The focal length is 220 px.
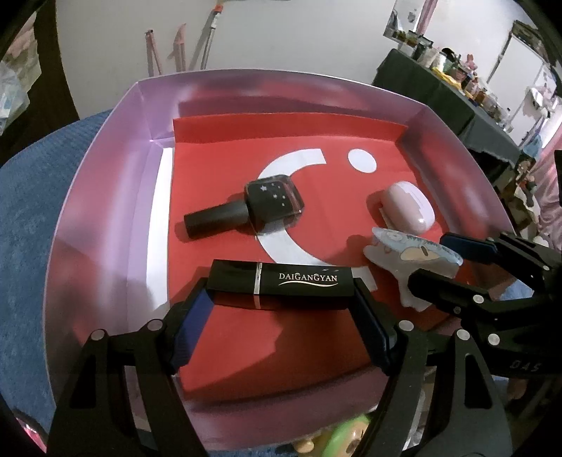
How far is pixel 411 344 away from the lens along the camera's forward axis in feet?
0.186

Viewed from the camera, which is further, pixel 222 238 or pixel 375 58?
pixel 375 58

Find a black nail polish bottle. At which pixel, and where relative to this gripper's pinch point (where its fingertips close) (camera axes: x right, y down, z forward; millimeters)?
(246, 211), offset (-21, -43, 6)

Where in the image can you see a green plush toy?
(348, 439)

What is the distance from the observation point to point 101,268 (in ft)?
0.299

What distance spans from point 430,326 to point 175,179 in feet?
0.762

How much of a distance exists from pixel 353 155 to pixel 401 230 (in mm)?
91

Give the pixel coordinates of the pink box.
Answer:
[105,197]

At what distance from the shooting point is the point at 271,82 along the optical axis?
0.520ft

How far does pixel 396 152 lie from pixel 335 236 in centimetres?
15.1

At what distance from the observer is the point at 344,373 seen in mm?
102

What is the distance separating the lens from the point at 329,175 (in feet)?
0.614

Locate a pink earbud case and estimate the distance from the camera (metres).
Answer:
(407,207), 0.152 metres

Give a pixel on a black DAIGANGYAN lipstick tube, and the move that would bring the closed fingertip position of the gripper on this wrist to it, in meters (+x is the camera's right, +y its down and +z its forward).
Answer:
(281, 281), offset (0.001, -0.007, -0.027)

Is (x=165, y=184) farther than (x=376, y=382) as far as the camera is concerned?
Yes

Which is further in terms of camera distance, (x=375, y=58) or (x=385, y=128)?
(x=375, y=58)

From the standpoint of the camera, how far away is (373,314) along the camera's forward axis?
0.258ft

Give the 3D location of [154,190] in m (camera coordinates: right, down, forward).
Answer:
(-0.100, -0.027, 0.152)

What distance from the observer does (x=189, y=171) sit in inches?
6.48

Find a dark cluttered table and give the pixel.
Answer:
(457,91)

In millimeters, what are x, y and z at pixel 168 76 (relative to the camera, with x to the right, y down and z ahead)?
(-90, -121, 130)

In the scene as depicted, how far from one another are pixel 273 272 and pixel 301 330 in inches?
1.72

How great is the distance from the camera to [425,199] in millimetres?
160
